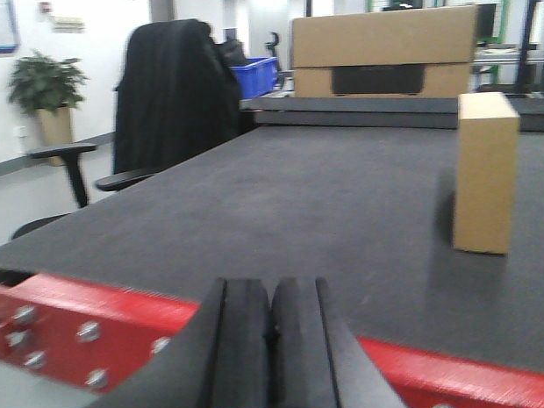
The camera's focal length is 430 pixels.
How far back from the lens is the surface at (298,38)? 48.2 inches
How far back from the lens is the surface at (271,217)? 24.2 inches
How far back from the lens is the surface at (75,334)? 16.0 inches
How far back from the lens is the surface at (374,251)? 19.8 inches
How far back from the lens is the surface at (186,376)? 3.1 inches
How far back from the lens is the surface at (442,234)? 21.1 inches
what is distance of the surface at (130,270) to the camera 18.9 inches
